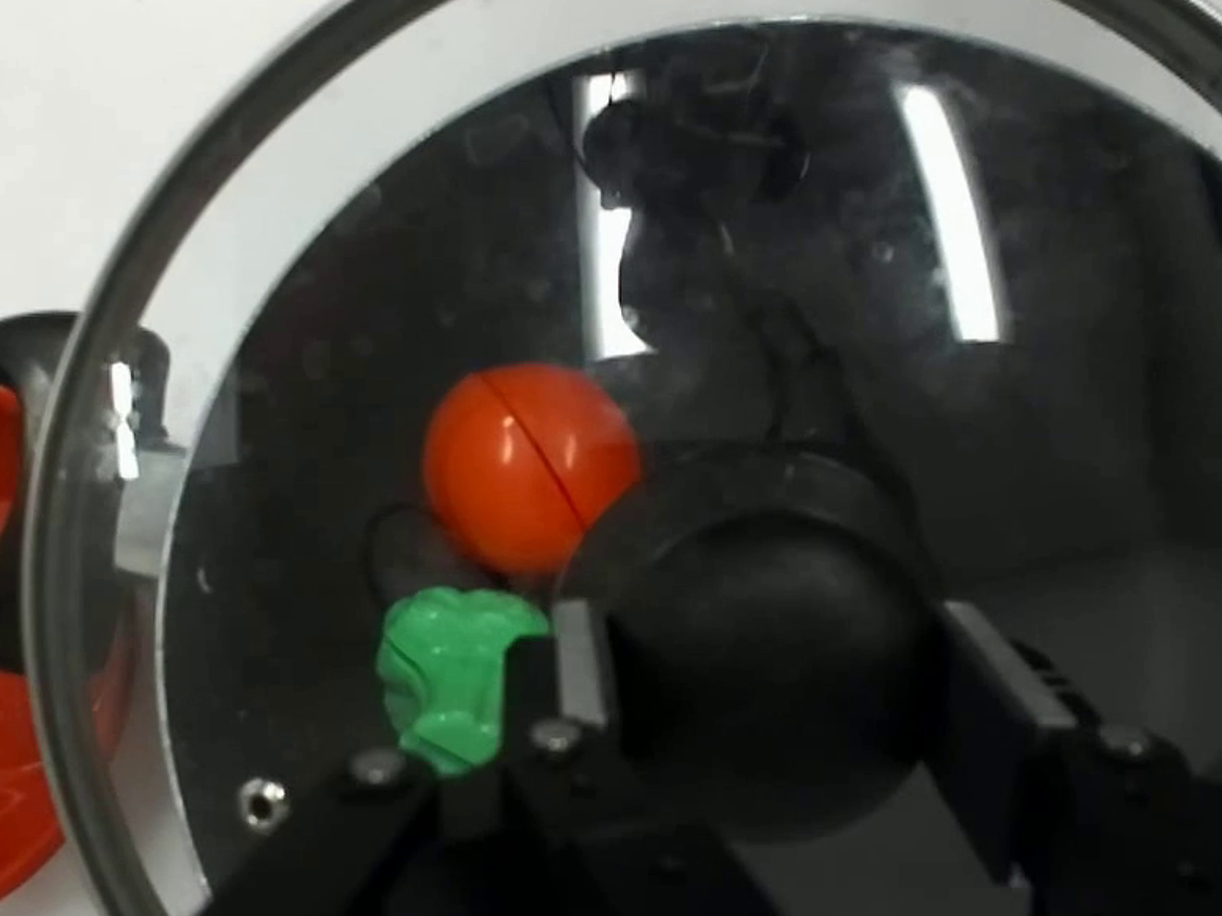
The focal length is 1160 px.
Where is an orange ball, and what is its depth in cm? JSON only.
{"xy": [527, 465], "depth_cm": 21.3}
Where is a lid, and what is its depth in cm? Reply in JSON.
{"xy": [598, 273], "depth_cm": 21.0}
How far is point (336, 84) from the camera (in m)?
0.21
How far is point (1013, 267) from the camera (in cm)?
20.4
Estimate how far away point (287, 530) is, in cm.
22.3
